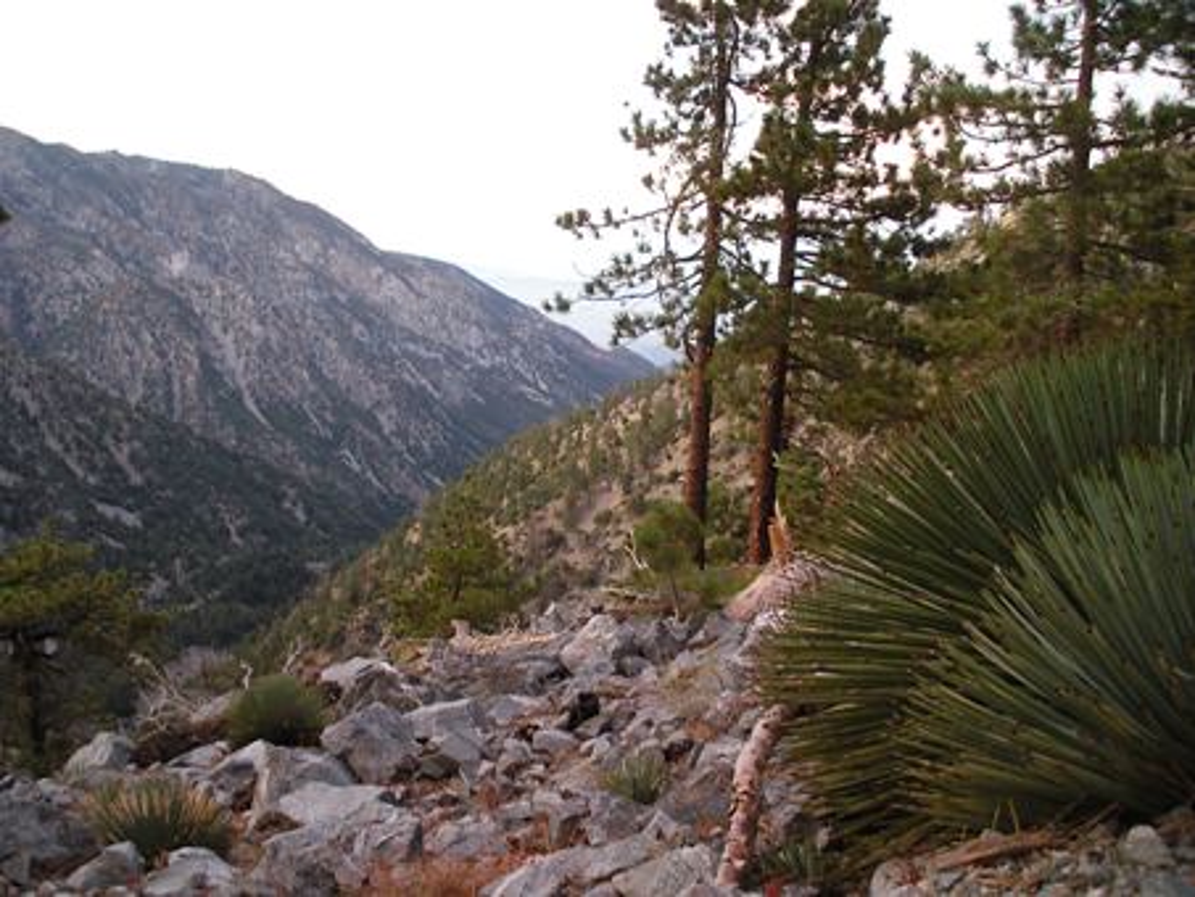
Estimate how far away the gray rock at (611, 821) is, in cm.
595.9
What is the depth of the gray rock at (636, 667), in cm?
1041.4
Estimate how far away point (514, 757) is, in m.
8.26
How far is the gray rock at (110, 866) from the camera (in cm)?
568.4
